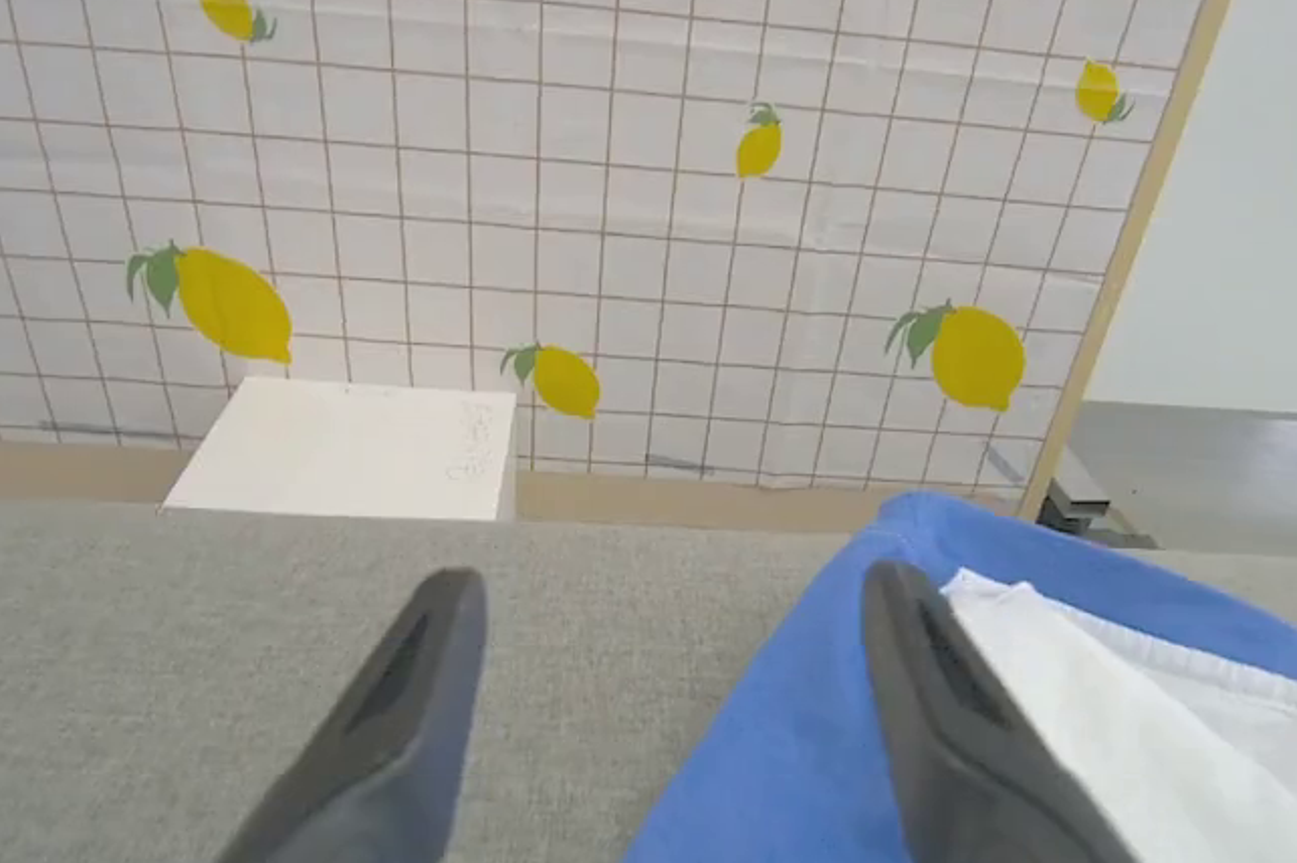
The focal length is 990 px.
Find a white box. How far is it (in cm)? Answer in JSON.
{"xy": [347, 448], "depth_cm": 73.1}
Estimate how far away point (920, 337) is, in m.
0.793
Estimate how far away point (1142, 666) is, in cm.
24.4
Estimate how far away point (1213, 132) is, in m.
0.892
